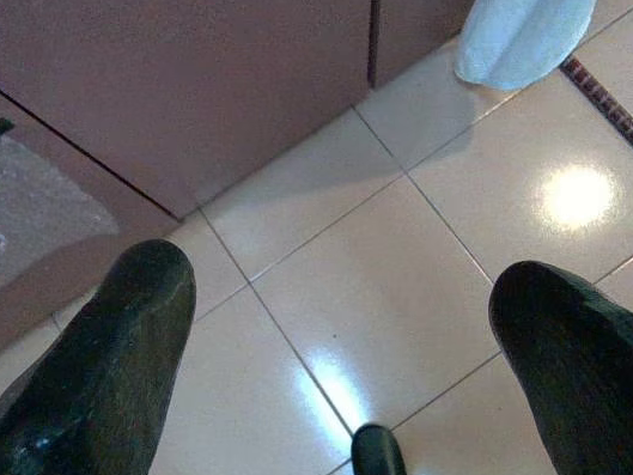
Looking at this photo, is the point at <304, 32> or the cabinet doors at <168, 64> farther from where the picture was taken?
point at <304, 32>
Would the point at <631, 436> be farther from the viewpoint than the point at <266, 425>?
No
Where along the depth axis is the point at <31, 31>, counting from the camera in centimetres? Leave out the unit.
32.4
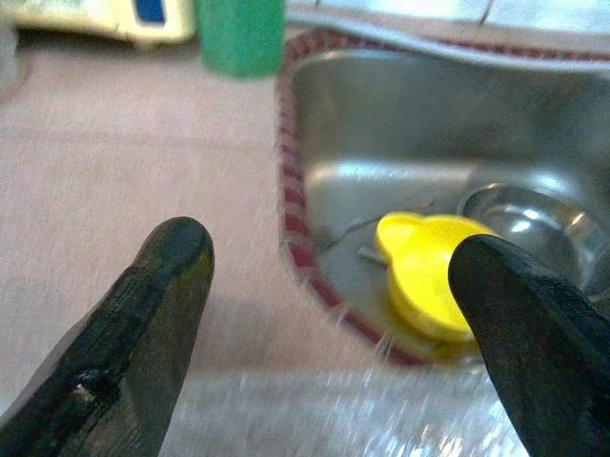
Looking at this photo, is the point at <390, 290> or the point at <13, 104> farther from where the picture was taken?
point at <390, 290>
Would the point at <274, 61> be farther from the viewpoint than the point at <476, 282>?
Yes
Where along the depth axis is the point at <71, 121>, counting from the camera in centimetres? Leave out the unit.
21.3
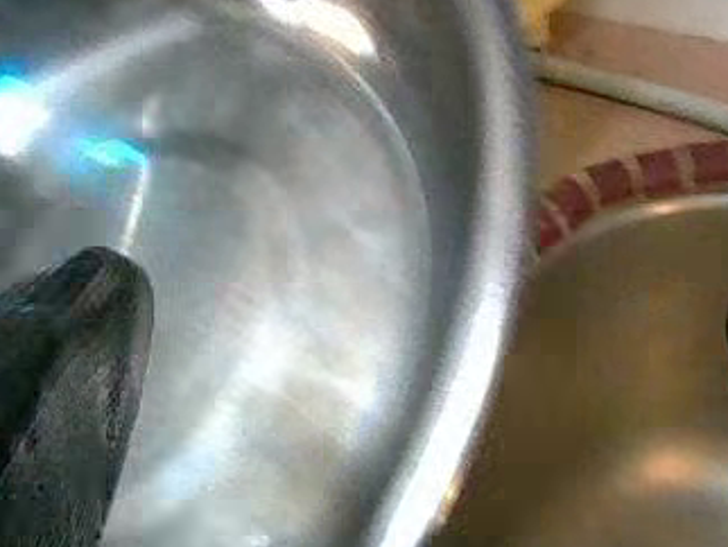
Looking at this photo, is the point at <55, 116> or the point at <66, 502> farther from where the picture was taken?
point at <55, 116>
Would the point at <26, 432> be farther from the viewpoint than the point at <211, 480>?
No
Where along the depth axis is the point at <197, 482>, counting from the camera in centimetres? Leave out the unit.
14.2
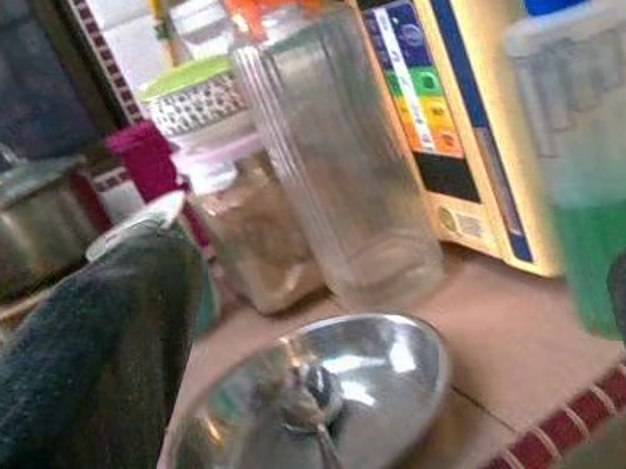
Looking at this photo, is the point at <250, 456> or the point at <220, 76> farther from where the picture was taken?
point at <220, 76>
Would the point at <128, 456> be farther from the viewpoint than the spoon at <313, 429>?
No
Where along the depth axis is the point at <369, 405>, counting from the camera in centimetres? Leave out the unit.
36.8
